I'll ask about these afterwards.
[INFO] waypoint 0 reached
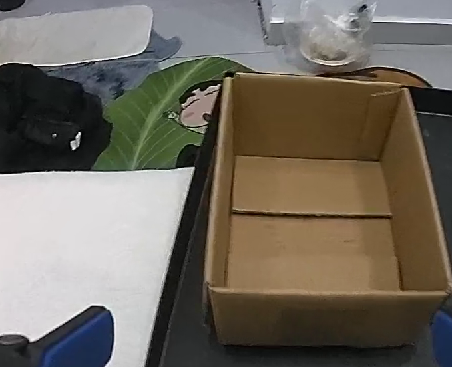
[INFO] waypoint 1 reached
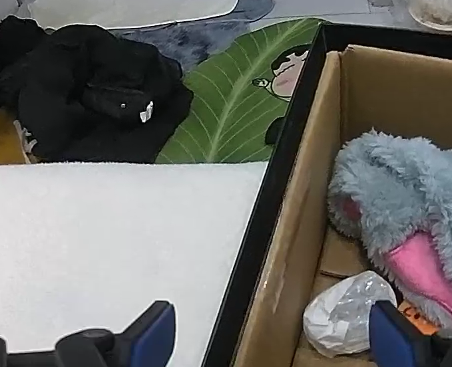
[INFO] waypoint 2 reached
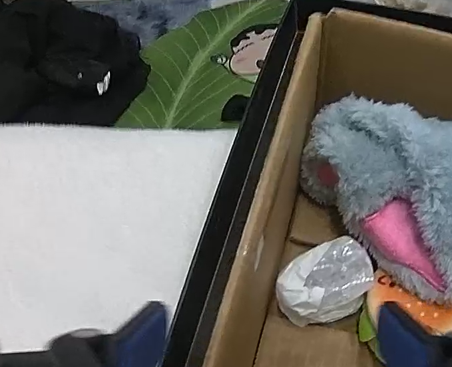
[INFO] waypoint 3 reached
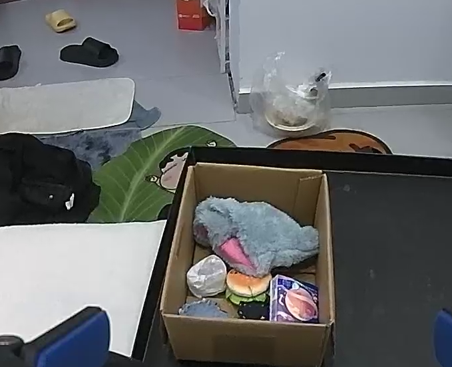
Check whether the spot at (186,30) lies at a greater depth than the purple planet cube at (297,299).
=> yes
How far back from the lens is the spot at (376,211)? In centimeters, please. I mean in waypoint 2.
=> 20.3 cm, roughly.
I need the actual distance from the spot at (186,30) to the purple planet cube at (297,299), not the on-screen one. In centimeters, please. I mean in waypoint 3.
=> Approximately 171.3 cm.
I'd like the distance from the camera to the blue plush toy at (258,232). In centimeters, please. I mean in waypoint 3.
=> Around 50.2 cm.
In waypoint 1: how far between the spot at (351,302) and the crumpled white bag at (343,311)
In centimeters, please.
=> Roughly 0.5 cm.
